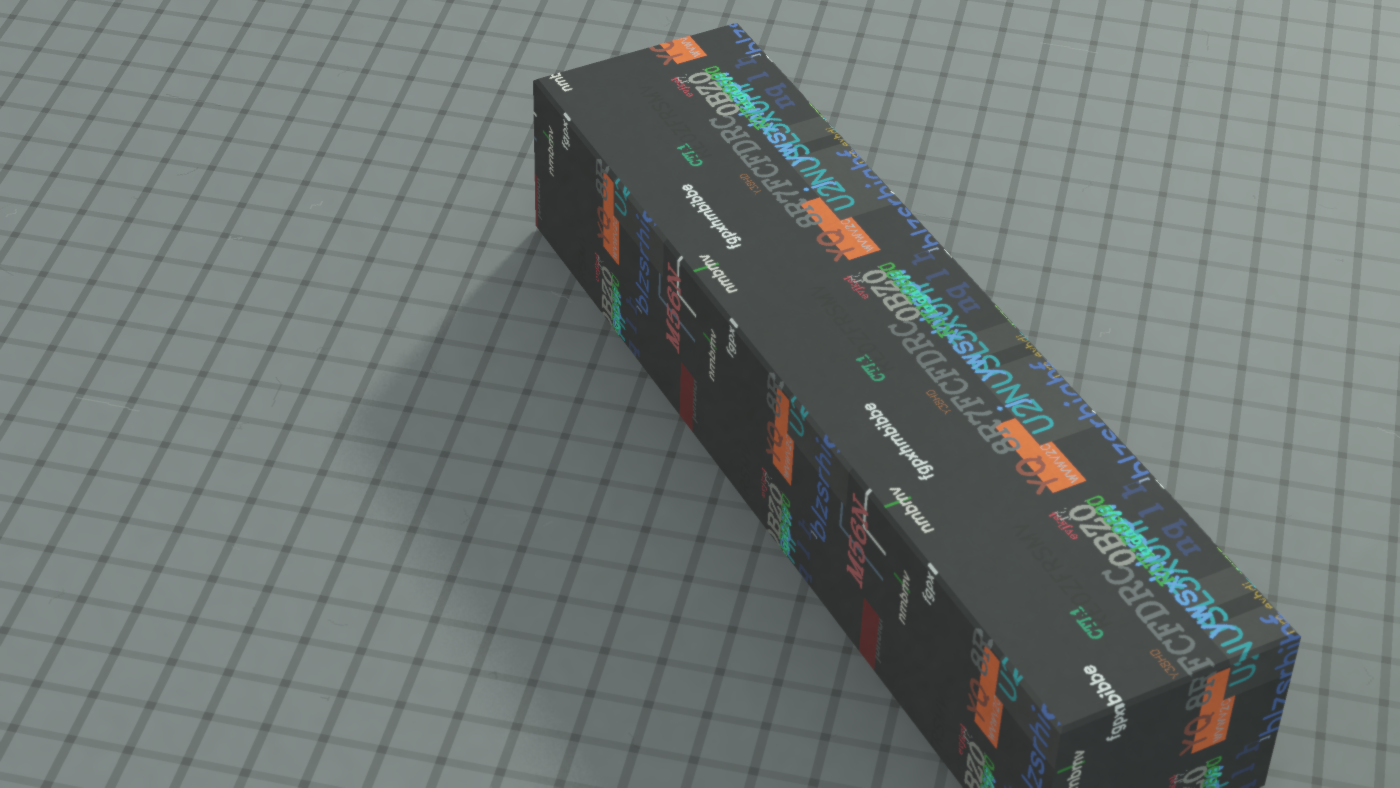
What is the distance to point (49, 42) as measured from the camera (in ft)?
2.181

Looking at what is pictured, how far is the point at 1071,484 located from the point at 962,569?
0.099 feet

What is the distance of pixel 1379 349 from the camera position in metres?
0.595

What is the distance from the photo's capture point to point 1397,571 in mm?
546

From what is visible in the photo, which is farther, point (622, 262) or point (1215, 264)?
point (1215, 264)

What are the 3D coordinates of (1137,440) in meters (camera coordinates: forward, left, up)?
(0.572, -0.089, -0.009)

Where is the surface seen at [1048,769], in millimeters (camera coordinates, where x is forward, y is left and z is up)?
(468, -58, -62)

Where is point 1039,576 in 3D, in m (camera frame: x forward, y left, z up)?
(0.486, -0.058, -0.031)

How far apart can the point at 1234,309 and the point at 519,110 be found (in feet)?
0.555

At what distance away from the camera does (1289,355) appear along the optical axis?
593 mm

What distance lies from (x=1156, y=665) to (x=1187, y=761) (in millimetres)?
24

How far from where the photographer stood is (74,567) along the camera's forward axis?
21.17 inches

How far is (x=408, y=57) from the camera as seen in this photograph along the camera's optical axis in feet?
2.178

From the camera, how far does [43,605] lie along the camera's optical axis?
0.530 meters

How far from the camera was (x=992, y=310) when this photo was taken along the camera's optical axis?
1.766 ft

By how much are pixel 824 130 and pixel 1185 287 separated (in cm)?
9.0

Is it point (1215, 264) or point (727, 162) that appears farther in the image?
point (1215, 264)

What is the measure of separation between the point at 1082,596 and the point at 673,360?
0.385 feet

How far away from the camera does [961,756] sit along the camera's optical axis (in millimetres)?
498

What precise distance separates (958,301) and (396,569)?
11.9 cm
